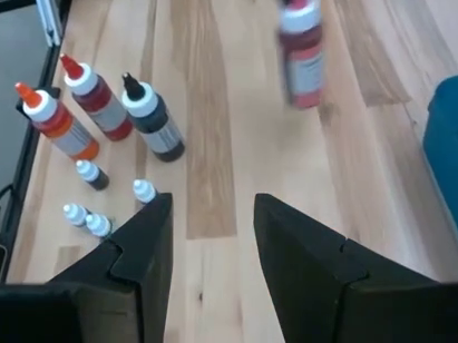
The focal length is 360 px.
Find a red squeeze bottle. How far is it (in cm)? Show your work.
Pixel: (301, 16)
Opposite edges: (279, 38), (321, 38)
Span in the image = 321 - 279 = 42 px
Real span ≈ 2.9 cm
Distance from the camera = focal length × real span / span in the image = 360 × 2.9 / 42 = 24.9 cm
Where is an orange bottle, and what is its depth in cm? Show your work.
Pixel: (56, 121)
Opposite edges: (43, 133), (67, 109)
Span in the image = √((67 - 43)² + (133 - 109)²) = 34 px
Real span ≈ 3.2 cm
Distance from the camera = focal length × real span / span in the image = 360 × 3.2 / 34 = 33.9 cm
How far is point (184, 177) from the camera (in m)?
0.360
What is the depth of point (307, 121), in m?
0.354
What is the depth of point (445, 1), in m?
0.378
